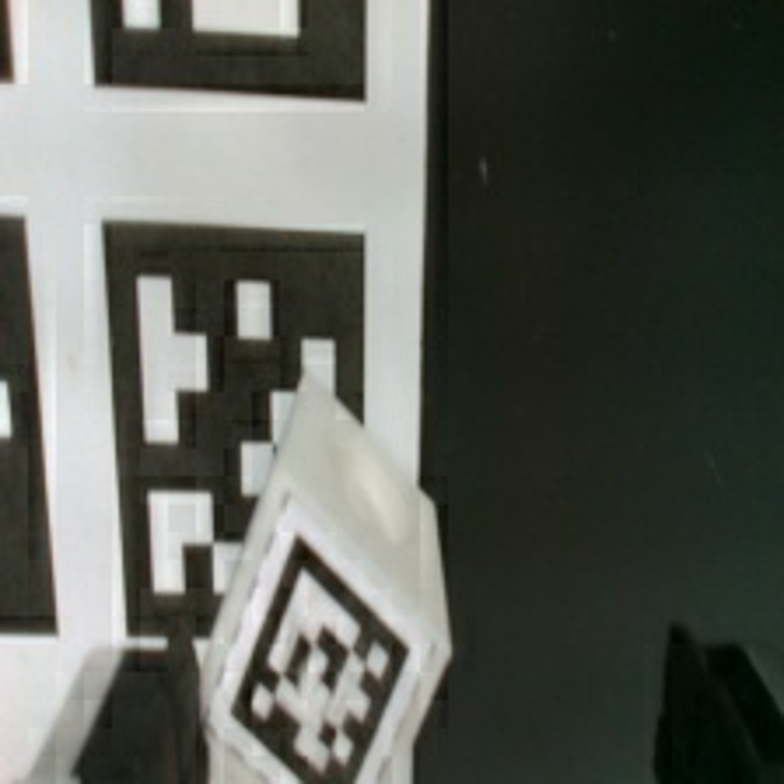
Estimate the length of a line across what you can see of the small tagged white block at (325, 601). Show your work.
Physical size: about 3.1 cm
Edge pixels: (238, 570), (449, 645)
Size in the image = sqrt((449 - 238)^2 + (645 - 570)^2) = 224 px
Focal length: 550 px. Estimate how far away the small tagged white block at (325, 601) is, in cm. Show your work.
Depth = focal length * physical size / size in the image = 550 * 3.1 / 224 = 7.6 cm
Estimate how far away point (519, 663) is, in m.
0.117
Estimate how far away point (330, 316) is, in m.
0.105
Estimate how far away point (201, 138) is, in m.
0.099
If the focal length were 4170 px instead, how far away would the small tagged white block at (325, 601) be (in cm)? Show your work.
Depth = focal length * physical size / size in the image = 4170 * 3.1 / 224 = 57.7 cm
